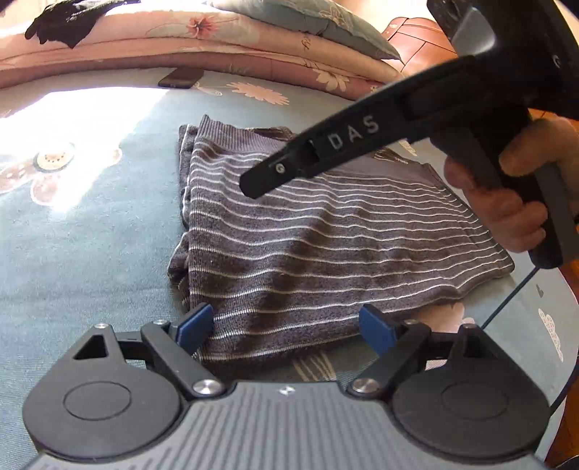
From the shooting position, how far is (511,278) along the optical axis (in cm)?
38.9

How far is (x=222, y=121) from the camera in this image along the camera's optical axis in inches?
15.53

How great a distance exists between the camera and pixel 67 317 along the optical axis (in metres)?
0.139

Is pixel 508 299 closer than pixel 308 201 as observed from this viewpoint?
No

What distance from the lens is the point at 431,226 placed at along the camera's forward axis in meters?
0.358

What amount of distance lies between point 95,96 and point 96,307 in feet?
1.453

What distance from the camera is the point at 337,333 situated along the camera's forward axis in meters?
0.193

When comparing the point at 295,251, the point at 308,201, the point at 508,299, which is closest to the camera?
the point at 295,251

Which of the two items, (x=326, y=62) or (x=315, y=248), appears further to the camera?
(x=326, y=62)

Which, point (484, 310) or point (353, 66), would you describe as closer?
point (484, 310)

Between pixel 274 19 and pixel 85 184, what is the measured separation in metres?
0.682

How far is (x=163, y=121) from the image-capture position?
0.345m

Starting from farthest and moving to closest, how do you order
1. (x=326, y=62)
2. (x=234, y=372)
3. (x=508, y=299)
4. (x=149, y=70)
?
(x=326, y=62) > (x=149, y=70) > (x=508, y=299) > (x=234, y=372)

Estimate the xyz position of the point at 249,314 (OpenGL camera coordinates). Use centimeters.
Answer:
(-2.5, -4.8, -17.7)

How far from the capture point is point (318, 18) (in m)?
0.584

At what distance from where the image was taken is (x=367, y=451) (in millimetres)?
40

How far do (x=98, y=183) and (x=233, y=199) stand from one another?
0.490ft

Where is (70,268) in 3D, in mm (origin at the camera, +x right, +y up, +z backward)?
(-170, -19, -162)

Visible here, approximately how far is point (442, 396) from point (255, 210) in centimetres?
21.8

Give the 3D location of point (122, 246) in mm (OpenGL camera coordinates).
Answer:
(-135, -2, -193)

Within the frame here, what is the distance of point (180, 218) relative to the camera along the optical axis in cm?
23.5

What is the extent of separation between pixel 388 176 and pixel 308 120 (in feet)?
0.715

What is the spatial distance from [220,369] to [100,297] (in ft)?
0.335
